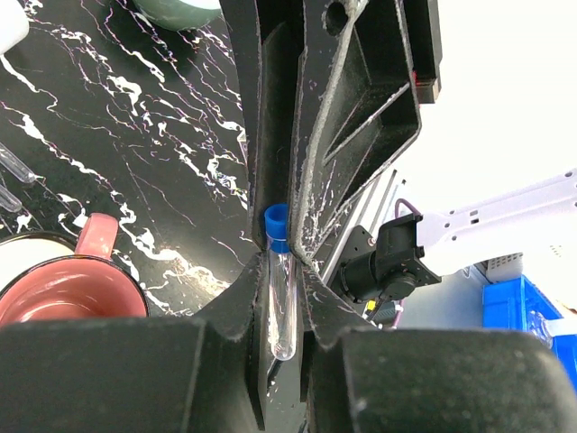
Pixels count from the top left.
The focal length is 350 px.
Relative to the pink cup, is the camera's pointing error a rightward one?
yes
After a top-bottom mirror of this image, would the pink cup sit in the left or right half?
left
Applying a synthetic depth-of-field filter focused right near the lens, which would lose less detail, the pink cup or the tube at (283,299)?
the tube
